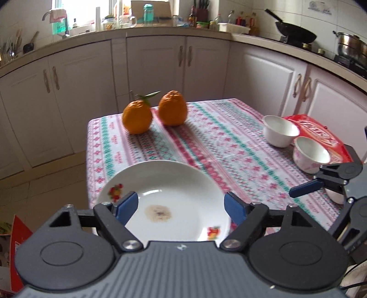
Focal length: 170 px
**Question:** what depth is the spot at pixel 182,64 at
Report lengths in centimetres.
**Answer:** approx. 101.7 cm

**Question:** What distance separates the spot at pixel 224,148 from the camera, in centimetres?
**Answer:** approx. 39.3 cm

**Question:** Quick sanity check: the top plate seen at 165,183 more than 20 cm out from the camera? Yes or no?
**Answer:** yes

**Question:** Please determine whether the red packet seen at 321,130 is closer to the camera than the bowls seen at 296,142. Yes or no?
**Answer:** no

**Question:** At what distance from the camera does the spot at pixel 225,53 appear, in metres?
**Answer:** approx. 1.087 m

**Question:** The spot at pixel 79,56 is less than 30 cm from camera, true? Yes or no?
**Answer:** no

